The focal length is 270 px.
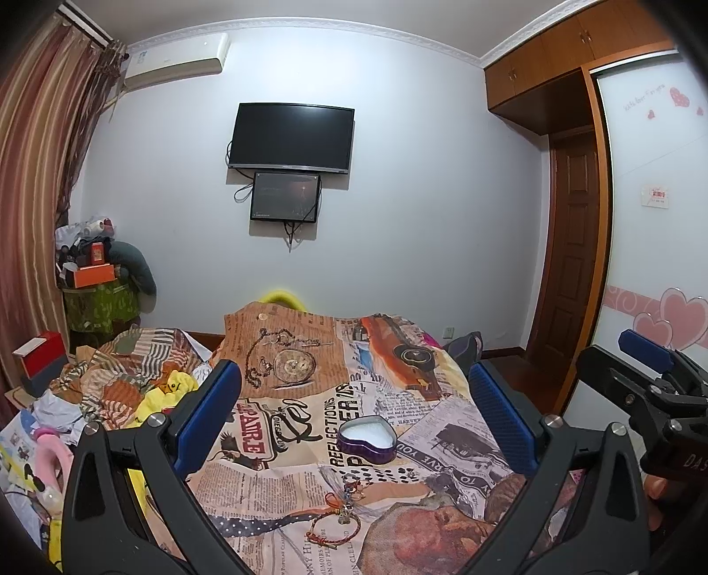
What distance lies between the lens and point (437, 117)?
5.255 feet

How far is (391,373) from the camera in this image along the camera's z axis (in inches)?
33.09

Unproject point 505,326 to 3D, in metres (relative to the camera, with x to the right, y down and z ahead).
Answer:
(1.317, 0.360, 2.092)

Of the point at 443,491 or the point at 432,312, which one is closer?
the point at 443,491

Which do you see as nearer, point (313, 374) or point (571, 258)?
point (313, 374)

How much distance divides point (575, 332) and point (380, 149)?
195.3cm

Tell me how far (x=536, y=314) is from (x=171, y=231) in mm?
2883

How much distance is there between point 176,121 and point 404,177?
1.61m

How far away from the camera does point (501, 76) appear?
53.87 inches

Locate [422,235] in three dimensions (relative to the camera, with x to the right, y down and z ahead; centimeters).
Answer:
(45.3, -33.3, 176.3)

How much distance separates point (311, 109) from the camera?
4.592ft

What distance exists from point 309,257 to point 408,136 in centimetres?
103.7

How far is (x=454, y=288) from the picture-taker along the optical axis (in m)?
1.90

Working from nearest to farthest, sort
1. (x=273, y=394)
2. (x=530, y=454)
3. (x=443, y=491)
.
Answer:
(x=530, y=454) → (x=443, y=491) → (x=273, y=394)

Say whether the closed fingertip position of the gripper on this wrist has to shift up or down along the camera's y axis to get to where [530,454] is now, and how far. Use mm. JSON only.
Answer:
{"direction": "down", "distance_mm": 17}

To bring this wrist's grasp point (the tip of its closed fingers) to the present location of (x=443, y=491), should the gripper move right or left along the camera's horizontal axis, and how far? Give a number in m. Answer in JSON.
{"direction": "right", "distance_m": 0.122}

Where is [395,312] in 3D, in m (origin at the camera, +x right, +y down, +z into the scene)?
(0.283, 0.189, 1.851)

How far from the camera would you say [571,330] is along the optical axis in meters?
1.58

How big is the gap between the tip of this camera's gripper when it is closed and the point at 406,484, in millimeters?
330

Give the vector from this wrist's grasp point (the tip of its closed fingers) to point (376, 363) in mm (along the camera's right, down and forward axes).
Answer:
(74, 224, 741)

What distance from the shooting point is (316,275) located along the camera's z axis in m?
1.69

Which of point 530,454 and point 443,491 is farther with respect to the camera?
point 443,491

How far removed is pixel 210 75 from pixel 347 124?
1073 millimetres

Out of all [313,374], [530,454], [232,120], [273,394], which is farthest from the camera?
[232,120]

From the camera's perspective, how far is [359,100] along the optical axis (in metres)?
1.49

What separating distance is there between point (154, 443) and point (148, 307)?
200.3 centimetres

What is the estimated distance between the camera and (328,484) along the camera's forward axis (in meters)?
0.31
